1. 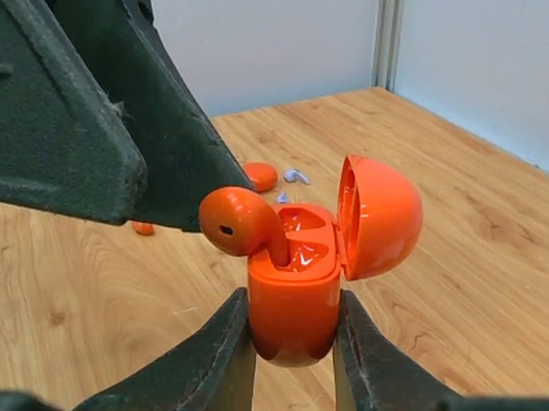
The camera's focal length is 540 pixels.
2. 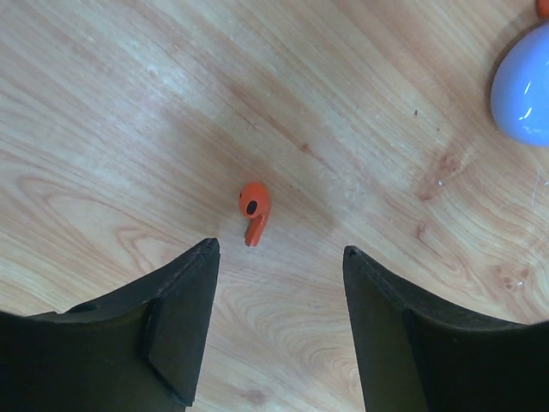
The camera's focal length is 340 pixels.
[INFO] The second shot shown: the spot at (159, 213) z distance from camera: 0.151 meters
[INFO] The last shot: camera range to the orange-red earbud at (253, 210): 0.151 meters
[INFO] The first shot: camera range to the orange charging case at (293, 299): 0.107 meters
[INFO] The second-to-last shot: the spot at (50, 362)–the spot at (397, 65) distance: 0.748 meters
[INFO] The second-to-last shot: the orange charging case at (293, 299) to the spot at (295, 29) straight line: 0.803 meters
